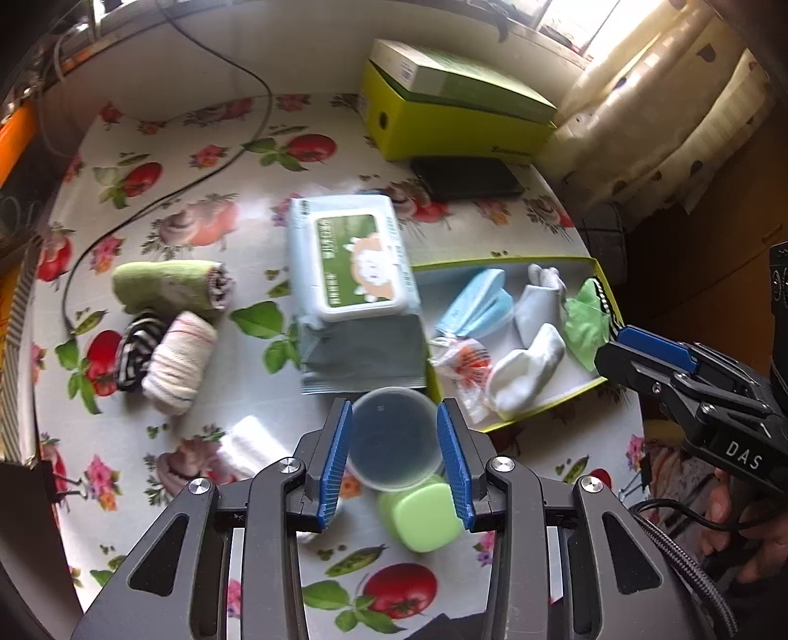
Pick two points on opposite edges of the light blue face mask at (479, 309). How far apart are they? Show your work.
Physical size ≈ 5.1 cm
Edge pixels: (461, 292), (500, 328)
Size in pixels = √((500 - 461)² + (328 - 292)²) = 53 px
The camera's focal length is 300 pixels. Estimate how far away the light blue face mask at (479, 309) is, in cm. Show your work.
Distance = focal length · physical size / size in pixels = 300 · 5.1 / 53 = 28.9 cm
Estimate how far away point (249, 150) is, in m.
0.314
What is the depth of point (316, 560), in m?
0.192
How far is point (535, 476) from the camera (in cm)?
7.0
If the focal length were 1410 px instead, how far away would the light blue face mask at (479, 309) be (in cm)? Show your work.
Distance = focal length · physical size / size in pixels = 1410 · 5.1 / 53 = 135.7 cm
